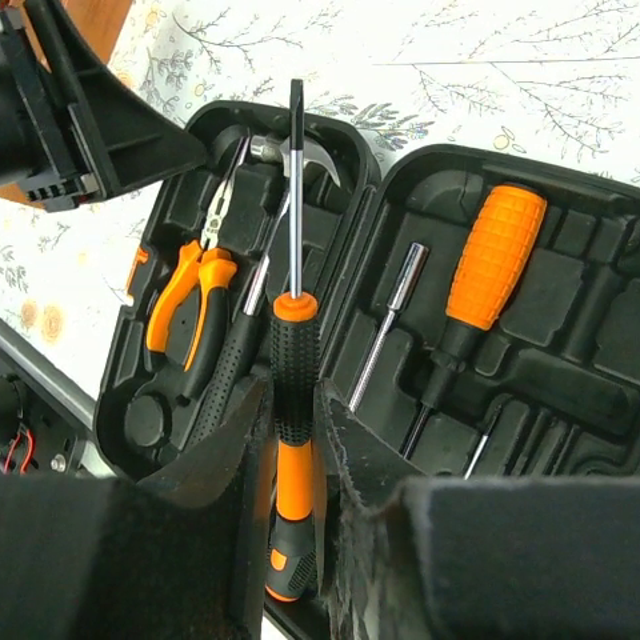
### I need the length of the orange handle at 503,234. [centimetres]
About 6.1 cm.

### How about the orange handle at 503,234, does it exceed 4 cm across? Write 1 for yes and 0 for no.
0

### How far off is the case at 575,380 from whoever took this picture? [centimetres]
About 20.8 cm.

